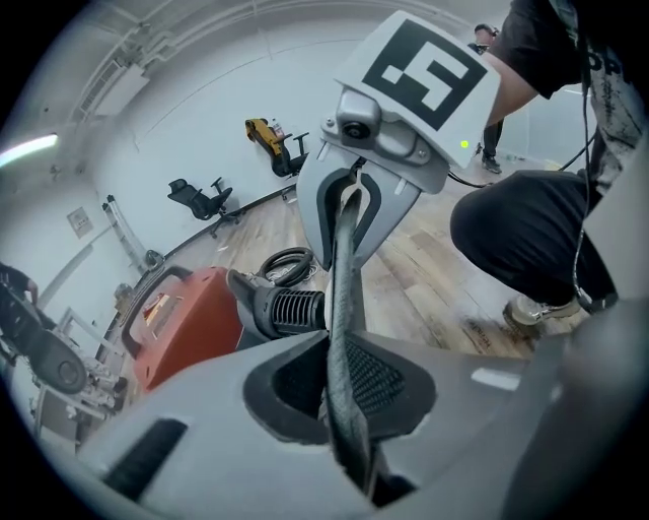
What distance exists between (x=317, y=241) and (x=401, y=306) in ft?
1.576

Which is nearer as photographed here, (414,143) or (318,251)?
(414,143)

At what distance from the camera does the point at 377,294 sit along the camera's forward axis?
56.1 centimetres

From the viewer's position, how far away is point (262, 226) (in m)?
1.509

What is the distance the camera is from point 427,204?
923 millimetres

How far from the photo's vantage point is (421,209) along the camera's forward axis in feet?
2.952

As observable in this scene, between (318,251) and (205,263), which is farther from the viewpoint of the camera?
(205,263)

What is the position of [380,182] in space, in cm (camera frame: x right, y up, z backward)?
(3.9, 5.7, -10.8)

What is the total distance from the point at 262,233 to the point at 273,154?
108.2 centimetres

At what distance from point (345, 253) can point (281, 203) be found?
208.4cm

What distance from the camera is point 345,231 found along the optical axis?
0.138m

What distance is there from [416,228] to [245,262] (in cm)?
115.6

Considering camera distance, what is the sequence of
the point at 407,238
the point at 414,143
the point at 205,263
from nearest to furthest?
the point at 414,143 → the point at 407,238 → the point at 205,263

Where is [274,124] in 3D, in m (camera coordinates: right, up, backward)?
(-0.584, 1.394, -1.269)

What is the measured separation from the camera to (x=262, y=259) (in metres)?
1.010

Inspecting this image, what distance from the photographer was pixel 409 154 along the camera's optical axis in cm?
8.9

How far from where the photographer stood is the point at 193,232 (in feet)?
7.837
